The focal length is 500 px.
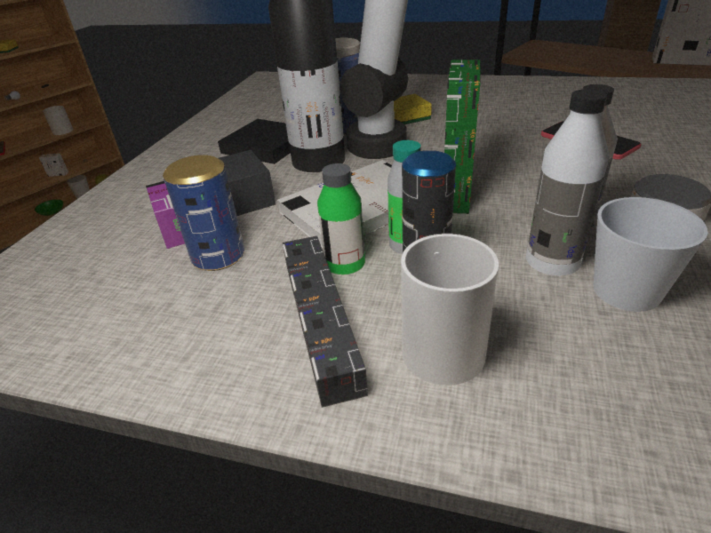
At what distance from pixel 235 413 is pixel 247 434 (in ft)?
0.084

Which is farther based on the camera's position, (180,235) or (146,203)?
(146,203)

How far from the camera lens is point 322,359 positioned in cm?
41.9

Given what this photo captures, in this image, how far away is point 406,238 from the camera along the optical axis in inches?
20.89

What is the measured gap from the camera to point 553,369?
442mm

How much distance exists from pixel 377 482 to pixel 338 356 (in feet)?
0.337

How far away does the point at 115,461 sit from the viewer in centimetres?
116.2

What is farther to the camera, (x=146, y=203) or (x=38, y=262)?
(x=146, y=203)

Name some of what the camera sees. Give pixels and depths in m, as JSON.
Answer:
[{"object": "can", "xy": [427, 194], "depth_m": 0.484}, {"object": "box", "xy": [324, 324], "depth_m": 0.452}]

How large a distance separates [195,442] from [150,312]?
178 mm

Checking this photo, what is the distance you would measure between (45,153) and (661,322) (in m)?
2.371

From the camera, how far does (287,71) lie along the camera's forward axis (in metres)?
0.698

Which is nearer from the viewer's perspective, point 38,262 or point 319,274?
point 319,274

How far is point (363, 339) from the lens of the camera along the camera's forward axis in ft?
1.592

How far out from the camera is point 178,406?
435 mm

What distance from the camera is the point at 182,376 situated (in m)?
0.463

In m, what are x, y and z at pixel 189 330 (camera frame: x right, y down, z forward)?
(-0.171, 0.066, 0.512)

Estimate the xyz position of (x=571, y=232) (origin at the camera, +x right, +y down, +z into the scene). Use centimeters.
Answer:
(22.1, -3.5, 51.0)
